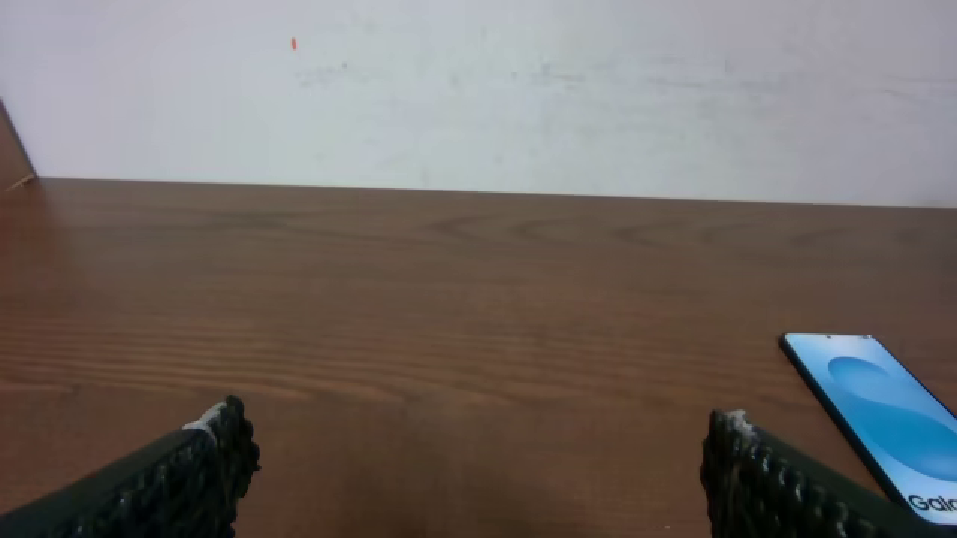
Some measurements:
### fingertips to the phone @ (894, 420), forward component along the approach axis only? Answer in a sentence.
Moving straight along its axis, the tool tip reaches the level of the phone @ (894, 420) after 6.4 in.

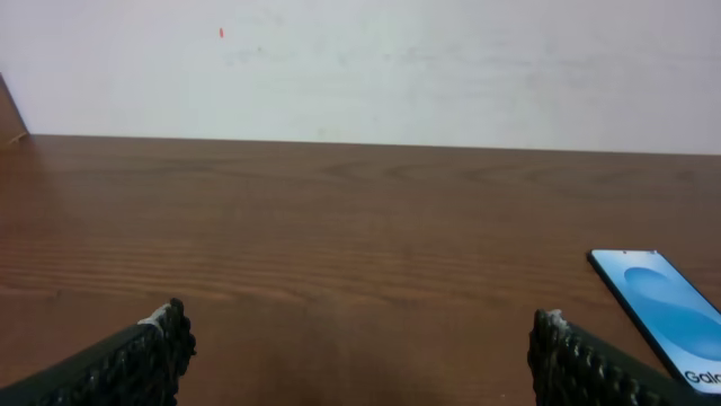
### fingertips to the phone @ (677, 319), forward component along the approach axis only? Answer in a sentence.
Moving straight along its axis, the tool tip reaches the level of the phone @ (677, 319) after 6.3 in.

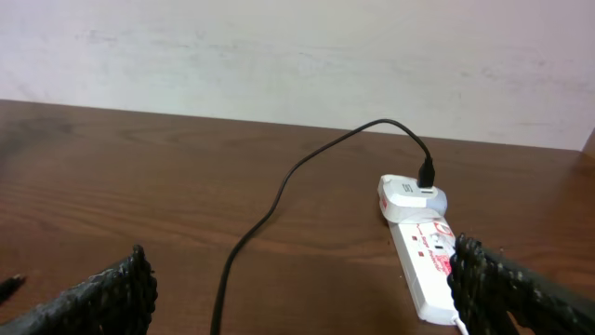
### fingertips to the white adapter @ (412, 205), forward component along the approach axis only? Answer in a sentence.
Moving straight along its axis, the tool tip reaches the level of the white adapter @ (412, 205) after 8.2 in.

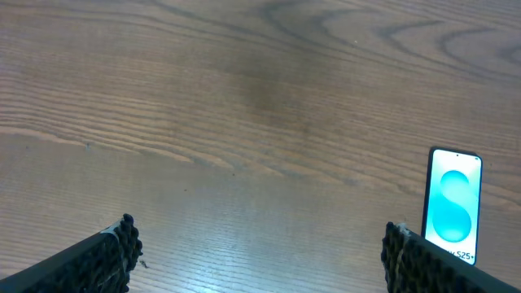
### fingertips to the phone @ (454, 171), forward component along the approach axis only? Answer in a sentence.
Moving straight along its axis, the tool tip reaches the level of the phone @ (454, 171) after 10.2 in.

